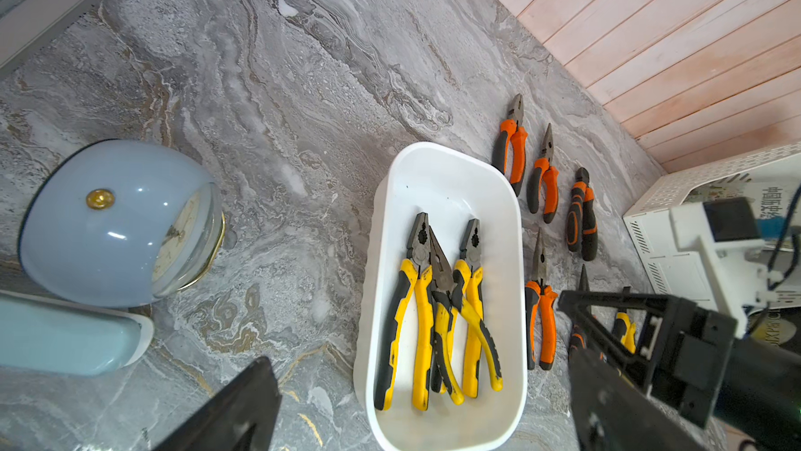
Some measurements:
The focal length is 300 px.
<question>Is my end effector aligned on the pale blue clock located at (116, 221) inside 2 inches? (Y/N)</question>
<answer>N</answer>
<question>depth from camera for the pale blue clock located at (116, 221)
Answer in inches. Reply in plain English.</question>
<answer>Relative to the camera, the pale blue clock located at (116, 221) sits at a depth of 5.6 inches.</answer>
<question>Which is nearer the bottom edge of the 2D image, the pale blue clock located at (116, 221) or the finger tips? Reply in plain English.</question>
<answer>The finger tips are nearer the bottom of the 2D image than the pale blue clock located at (116, 221).</answer>
